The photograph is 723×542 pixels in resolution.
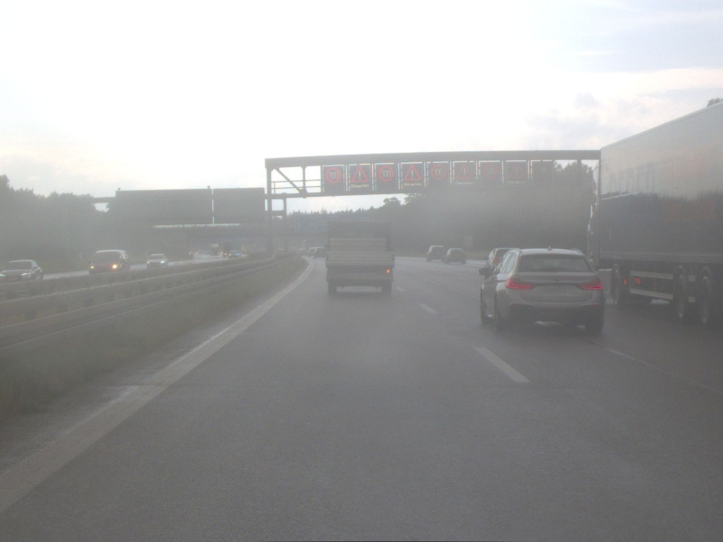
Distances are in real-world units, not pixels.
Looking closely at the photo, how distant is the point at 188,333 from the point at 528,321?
555 centimetres

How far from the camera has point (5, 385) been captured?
1421 centimetres

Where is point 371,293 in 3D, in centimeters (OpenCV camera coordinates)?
(30, 65, 4544)

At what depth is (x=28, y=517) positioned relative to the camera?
8.70m

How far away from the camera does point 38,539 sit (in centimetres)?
821

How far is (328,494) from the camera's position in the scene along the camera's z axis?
31.7 ft

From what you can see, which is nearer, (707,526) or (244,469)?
(707,526)

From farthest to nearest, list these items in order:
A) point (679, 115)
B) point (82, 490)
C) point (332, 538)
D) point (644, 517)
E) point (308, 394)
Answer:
1. point (679, 115)
2. point (308, 394)
3. point (82, 490)
4. point (644, 517)
5. point (332, 538)

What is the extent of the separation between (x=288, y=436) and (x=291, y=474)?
6.20 feet

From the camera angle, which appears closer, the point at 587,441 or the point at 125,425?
the point at 587,441

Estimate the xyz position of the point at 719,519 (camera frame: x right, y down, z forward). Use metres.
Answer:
(2.03, 1.40, 8.77)

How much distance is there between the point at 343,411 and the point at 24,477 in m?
4.77

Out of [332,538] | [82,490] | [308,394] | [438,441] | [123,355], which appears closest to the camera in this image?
[332,538]

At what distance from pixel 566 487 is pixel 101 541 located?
3.20 meters

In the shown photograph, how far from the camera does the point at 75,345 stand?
62.2ft

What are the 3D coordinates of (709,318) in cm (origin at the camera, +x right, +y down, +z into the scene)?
(544, 74, 2412)

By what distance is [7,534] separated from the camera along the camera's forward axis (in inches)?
331

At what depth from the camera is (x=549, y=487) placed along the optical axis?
9843mm

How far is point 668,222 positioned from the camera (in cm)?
2387

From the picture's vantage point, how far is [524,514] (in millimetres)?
8936

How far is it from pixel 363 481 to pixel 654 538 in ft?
7.55

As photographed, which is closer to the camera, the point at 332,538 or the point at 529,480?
the point at 332,538

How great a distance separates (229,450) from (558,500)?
10.3ft
